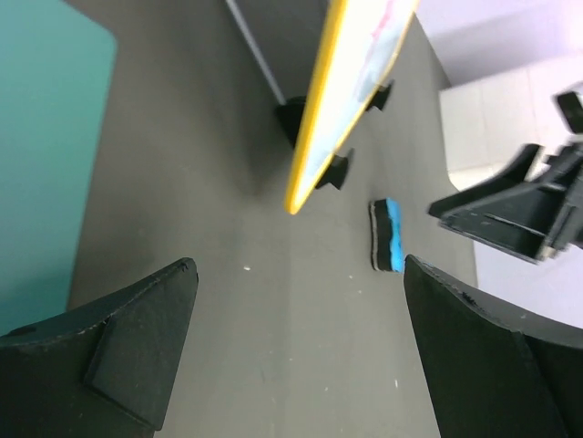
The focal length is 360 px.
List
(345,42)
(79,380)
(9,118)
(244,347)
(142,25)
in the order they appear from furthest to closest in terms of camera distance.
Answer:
1. (244,347)
2. (142,25)
3. (345,42)
4. (9,118)
5. (79,380)

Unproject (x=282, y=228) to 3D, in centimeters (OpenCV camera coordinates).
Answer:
(-0.9, 0.6, 24.3)

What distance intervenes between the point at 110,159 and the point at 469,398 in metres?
0.154

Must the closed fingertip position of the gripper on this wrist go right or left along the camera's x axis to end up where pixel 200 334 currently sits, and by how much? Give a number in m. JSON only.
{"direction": "left", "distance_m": 0.049}

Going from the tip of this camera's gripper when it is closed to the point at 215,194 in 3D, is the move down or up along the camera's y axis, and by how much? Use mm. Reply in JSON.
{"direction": "up", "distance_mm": 33}

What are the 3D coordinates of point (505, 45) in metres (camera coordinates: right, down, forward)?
(0.435, -0.362, 0.731)

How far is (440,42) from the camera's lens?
28.50 inches

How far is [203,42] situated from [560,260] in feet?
2.876

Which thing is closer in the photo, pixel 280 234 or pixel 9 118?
pixel 9 118

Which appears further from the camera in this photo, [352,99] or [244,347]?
[352,99]

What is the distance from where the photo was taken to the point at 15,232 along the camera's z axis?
11.9cm

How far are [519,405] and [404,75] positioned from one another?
53.8 cm

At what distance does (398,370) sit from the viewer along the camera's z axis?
37.6cm

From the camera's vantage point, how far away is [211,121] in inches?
7.88

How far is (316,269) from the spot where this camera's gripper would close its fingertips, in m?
0.123

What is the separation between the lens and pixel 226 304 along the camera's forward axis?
0.634ft

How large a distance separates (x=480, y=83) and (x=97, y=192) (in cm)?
74.2

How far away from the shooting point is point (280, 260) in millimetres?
236

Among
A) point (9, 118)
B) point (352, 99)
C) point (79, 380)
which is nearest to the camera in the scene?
point (79, 380)

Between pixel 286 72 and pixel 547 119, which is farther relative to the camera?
pixel 547 119

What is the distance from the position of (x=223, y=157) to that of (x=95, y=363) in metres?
0.145

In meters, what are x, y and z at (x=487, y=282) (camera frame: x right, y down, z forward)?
(0.460, 0.150, 0.847)

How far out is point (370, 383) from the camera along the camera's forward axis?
31.9 centimetres

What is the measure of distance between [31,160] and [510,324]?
0.518 feet

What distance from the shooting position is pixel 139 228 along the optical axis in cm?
15.7

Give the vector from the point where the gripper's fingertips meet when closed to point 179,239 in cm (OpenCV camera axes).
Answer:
(-5.8, -0.9, 2.5)

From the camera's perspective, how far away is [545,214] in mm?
283
